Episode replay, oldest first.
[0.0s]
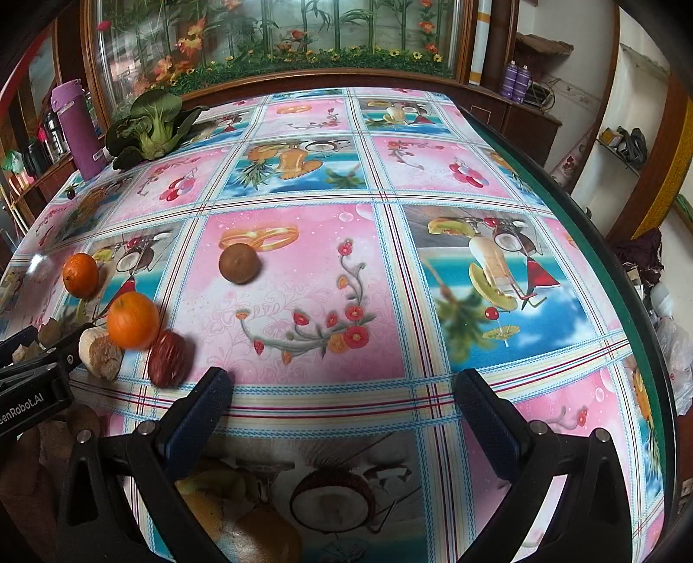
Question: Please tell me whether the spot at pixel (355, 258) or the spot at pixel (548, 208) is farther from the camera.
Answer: The spot at pixel (548, 208).

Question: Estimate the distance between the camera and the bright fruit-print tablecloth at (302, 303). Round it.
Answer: 14 centimetres.

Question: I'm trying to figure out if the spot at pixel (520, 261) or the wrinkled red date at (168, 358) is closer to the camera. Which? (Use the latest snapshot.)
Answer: The wrinkled red date at (168, 358).

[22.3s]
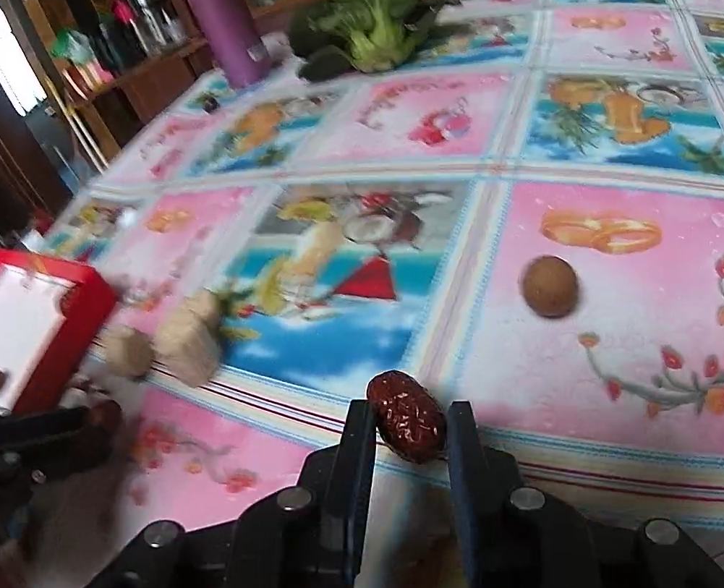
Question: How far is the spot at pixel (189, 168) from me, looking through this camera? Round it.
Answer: 37 centimetres.

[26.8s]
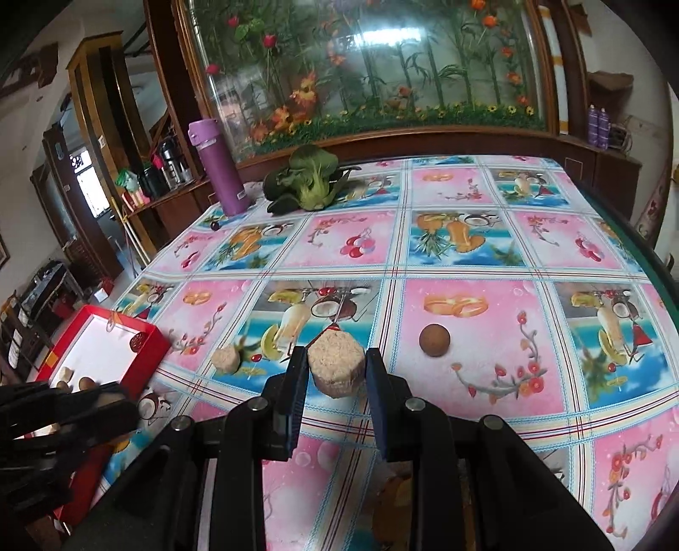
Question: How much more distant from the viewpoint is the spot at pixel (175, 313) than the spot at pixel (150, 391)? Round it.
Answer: 9 centimetres.

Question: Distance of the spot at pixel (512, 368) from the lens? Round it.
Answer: 14 centimetres.

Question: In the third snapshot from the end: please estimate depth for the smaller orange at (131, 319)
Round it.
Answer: 10 centimetres.

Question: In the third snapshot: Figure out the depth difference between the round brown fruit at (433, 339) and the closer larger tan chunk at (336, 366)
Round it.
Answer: 5 centimetres.

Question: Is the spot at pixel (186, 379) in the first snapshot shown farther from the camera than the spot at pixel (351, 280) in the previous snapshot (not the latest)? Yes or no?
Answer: No.

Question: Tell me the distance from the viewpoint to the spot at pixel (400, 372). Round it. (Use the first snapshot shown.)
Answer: 12 centimetres.

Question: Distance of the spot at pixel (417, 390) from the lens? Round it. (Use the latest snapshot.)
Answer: 15 centimetres.

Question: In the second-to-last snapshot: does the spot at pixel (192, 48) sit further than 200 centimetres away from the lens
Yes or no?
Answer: No.

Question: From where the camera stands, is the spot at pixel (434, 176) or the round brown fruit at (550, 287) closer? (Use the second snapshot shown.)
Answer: The round brown fruit at (550, 287).

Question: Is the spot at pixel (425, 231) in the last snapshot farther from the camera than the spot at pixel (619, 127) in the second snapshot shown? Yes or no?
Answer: Yes.

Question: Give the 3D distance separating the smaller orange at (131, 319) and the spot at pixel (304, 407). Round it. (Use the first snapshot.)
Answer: 10 centimetres.

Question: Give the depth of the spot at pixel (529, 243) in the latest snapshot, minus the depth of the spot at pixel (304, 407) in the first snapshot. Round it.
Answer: 12 centimetres.

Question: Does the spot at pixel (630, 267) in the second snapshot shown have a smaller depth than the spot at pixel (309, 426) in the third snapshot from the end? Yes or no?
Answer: No.

